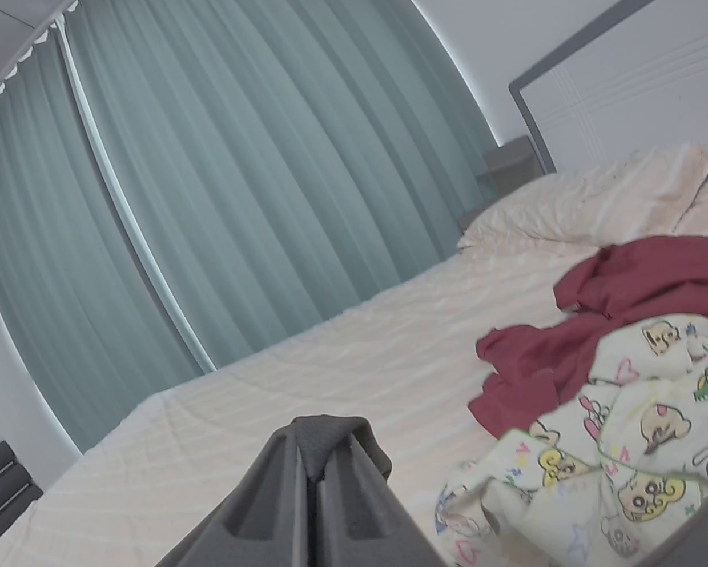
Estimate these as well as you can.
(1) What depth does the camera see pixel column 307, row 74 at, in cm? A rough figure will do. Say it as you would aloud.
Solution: One hundred eighteen centimetres
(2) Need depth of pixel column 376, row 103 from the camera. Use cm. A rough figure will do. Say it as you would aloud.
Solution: One hundred twenty-four centimetres
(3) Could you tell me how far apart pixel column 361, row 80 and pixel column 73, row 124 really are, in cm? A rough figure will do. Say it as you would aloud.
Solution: One hundred sixty-four centimetres
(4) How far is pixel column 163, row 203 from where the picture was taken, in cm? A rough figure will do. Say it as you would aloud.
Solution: One hundred twenty-four centimetres
